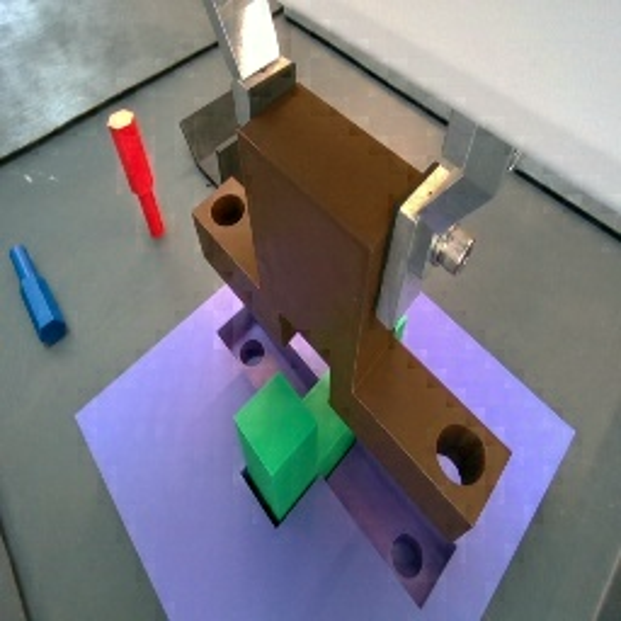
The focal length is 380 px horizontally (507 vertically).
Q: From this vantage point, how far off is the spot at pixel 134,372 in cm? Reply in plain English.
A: Its depth is about 26.2 centimetres.
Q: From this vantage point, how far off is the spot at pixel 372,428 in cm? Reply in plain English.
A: Its depth is about 17.5 centimetres.
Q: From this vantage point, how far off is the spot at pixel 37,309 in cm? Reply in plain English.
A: Its depth is about 33.4 centimetres.
